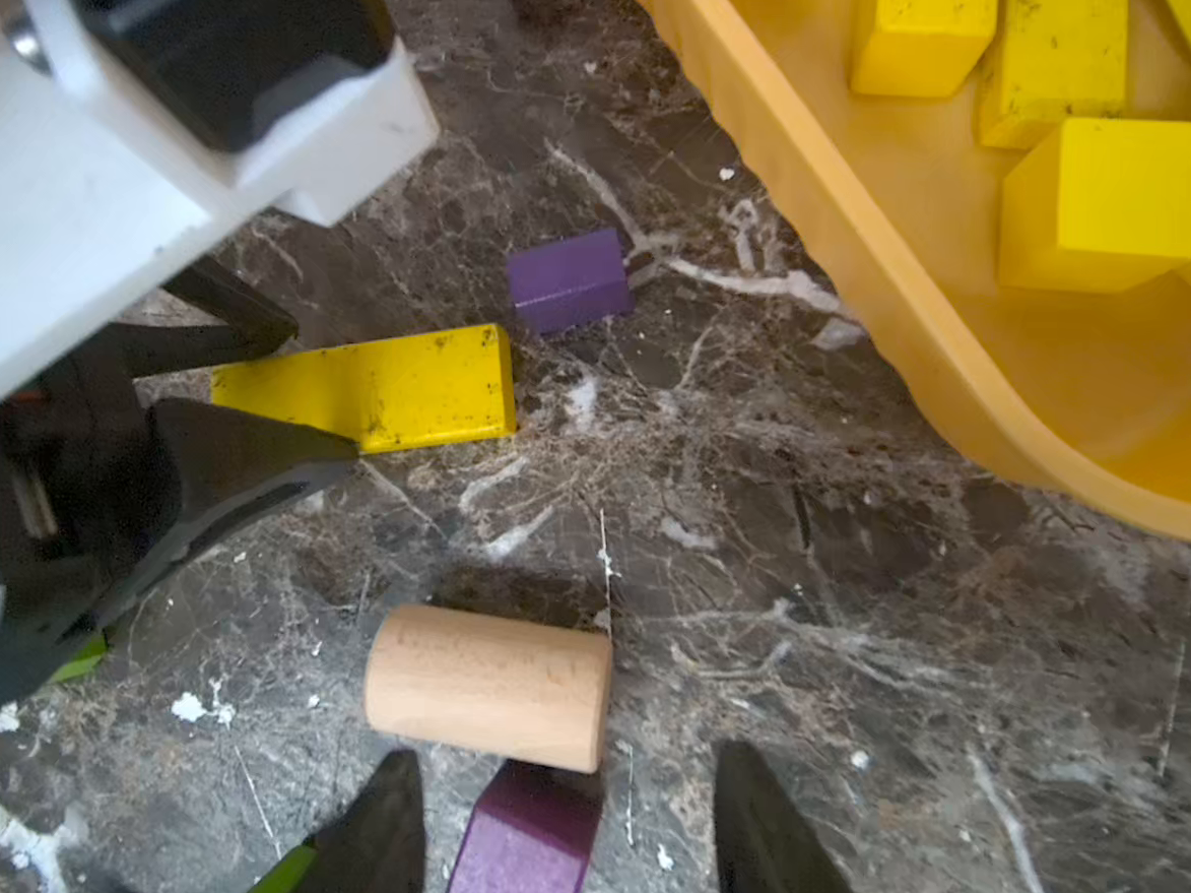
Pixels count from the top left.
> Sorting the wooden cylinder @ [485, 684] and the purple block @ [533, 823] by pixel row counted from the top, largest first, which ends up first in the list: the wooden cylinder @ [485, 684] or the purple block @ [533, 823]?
the purple block
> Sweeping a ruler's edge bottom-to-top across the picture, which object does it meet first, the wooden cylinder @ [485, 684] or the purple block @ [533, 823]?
the purple block
